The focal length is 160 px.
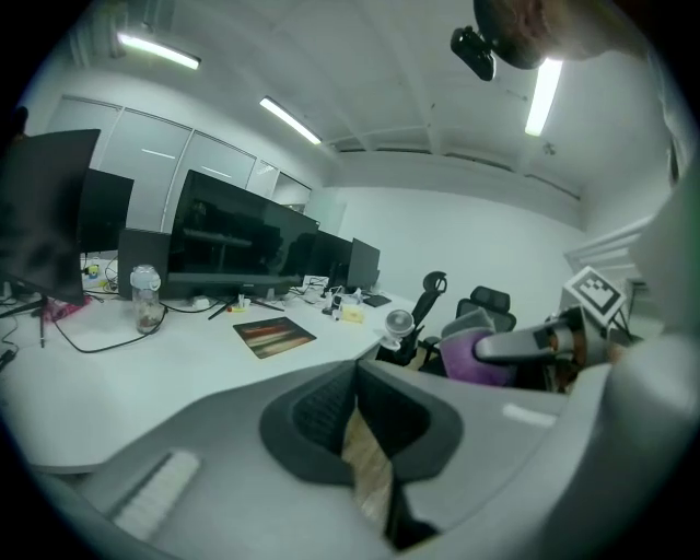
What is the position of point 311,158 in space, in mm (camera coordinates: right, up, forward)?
(-959, 2787, 3227)

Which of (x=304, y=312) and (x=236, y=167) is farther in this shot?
(x=236, y=167)

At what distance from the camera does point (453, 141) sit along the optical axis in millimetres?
2235

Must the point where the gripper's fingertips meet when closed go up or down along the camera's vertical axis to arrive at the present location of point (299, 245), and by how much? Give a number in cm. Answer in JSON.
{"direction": "up", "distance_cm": 22.4}

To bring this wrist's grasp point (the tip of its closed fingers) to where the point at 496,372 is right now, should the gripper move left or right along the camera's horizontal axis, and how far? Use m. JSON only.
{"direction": "right", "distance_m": 0.131}

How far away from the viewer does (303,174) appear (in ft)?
10.666

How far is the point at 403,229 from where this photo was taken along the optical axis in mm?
2776

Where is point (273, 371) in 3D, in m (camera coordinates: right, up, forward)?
(-0.205, -0.238, 0.373)

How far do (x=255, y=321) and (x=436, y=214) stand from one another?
9.655 ft

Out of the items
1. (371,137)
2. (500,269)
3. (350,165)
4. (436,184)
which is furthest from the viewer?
(350,165)

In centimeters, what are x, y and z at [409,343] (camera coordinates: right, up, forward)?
(46.4, -53.1, 126.8)

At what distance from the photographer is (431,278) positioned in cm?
118.0

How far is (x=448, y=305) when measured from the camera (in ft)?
7.654

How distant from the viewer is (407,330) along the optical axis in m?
0.729

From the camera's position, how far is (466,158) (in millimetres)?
2338

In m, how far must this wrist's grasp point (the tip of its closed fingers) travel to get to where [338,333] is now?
0.616

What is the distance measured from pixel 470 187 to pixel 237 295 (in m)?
3.477

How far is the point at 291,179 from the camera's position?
10.266 ft

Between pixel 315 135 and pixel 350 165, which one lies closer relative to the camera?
pixel 315 135

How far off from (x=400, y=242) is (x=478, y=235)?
1288mm

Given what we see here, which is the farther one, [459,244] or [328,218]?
[328,218]

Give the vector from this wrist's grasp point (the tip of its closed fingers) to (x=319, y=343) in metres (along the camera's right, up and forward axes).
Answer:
(-0.128, -0.180, 0.459)

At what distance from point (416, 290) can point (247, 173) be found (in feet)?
11.660

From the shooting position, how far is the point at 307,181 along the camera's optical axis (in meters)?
3.416

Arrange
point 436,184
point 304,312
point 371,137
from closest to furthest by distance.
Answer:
1. point 304,312
2. point 436,184
3. point 371,137

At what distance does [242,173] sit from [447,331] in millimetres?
3495

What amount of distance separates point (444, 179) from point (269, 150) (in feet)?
10.807
